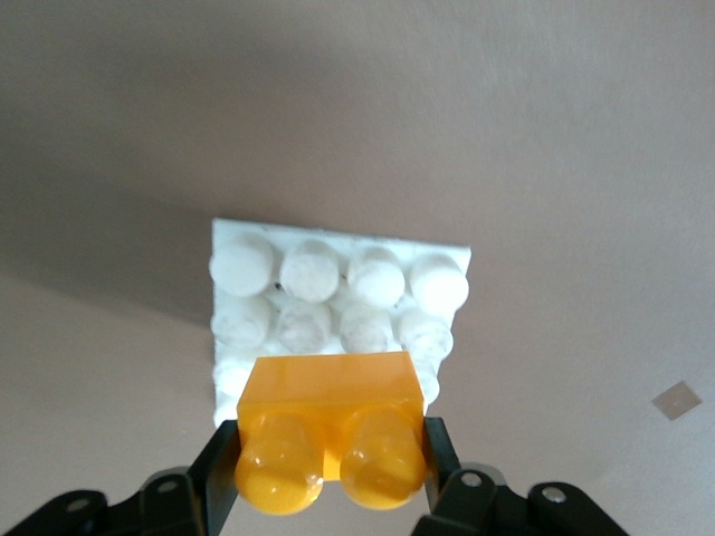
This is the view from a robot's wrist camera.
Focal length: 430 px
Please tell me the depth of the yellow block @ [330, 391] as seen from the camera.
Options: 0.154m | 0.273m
0.154m
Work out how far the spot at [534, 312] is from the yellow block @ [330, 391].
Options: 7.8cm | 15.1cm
15.1cm
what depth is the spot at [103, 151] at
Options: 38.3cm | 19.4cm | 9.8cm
19.4cm
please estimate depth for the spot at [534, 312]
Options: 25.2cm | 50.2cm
25.2cm
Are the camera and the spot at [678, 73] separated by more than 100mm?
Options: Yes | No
Yes
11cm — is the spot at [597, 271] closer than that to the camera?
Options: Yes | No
No
